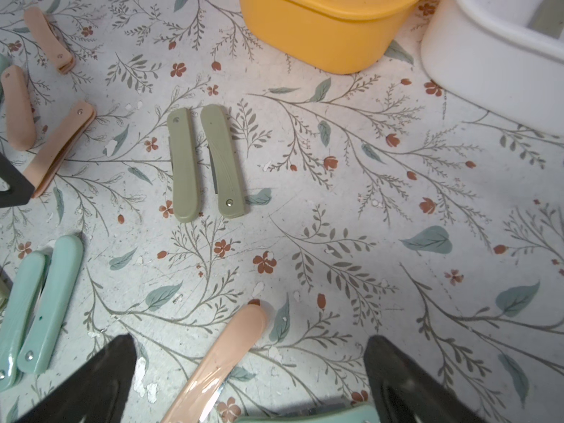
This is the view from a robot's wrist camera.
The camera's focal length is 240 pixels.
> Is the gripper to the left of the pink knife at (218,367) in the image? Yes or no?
no
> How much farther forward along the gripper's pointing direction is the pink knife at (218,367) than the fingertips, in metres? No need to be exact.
0.04m
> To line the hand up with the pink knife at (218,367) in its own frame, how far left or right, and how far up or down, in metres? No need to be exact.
0.02m left; 0.08m down
